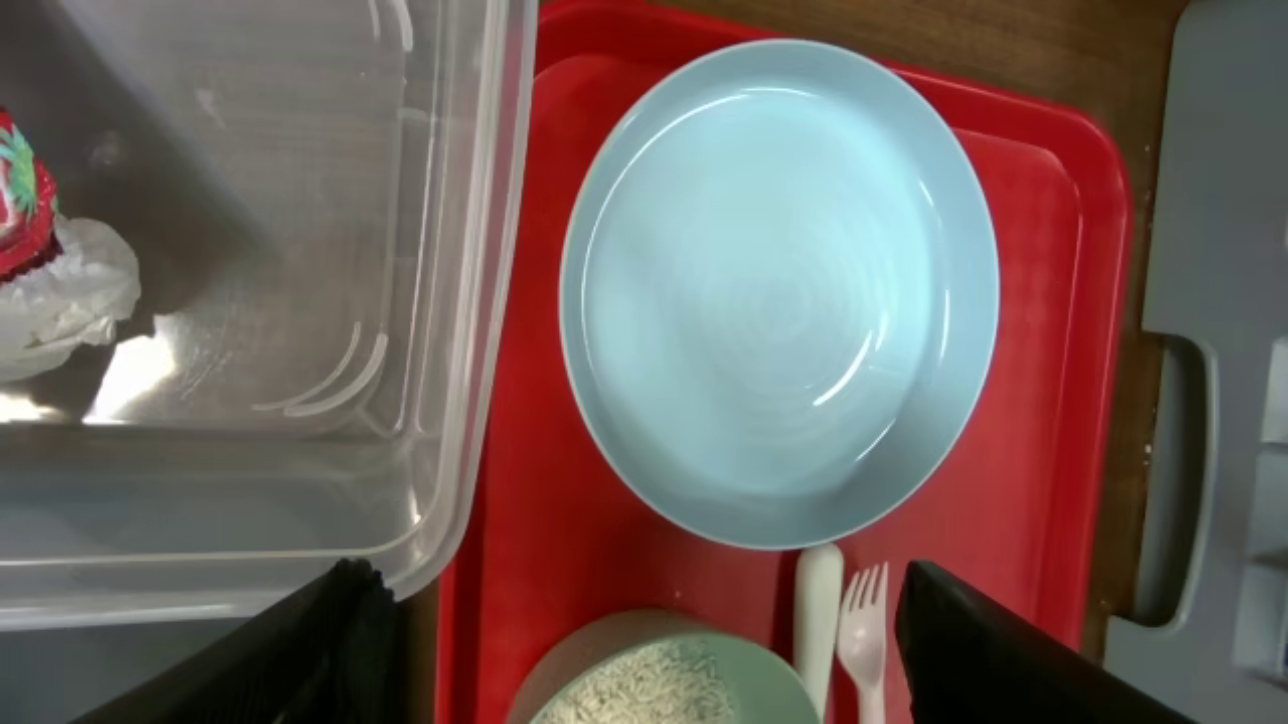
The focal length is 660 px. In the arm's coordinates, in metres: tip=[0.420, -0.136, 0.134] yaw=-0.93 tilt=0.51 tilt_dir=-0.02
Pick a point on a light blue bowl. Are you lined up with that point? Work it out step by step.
Light blue bowl: at (779, 280)
Where the gripper would land: (510, 436)
Error right in the image ≈ 0.103 m
Error up in the image ≈ 0.056 m
Image right, in the arm's axes = (cos(yaw), sin(yaw)) = (cos(-0.93), sin(-0.93)) = (0.598, -0.802)
Image up, in the arm's axes = (-sin(yaw), cos(yaw)) = (0.802, 0.598)
Move = error right × image right + error up × image up = 0.103 × (0.598, -0.802) + 0.056 × (0.802, 0.598) = (0.107, -0.049) m
New position = tip + move = (0.420, -0.136) + (0.107, -0.049) = (0.527, -0.185) m
Length of the move = √(0.107² + (-0.049)²) = 0.118 m
Lined up (within 0.02 m)? 0.118 ≥ 0.02, so no
